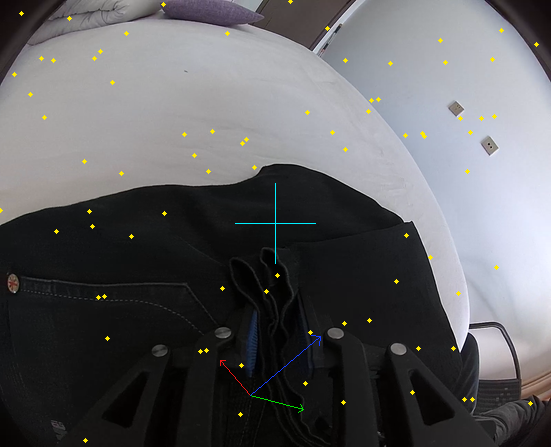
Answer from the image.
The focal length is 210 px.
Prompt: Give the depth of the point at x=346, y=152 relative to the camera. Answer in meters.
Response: ~0.293 meters

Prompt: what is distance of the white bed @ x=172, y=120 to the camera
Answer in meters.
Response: ~0.177 meters

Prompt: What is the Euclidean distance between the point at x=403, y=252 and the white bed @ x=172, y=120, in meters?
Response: ~0.303 meters

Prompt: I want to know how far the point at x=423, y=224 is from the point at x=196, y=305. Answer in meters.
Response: ~0.374 meters

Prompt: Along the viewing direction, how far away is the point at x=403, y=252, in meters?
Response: ~0.227 meters

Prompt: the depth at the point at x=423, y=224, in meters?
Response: ~0.314 meters

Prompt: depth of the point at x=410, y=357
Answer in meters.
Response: ~0.059 meters

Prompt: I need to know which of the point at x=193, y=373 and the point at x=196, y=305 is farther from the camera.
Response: the point at x=196, y=305

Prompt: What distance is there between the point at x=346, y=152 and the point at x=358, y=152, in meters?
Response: ~0.037 meters

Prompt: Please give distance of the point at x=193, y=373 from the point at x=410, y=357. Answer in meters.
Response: ~0.077 meters

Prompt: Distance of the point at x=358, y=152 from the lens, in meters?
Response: ~0.313 meters

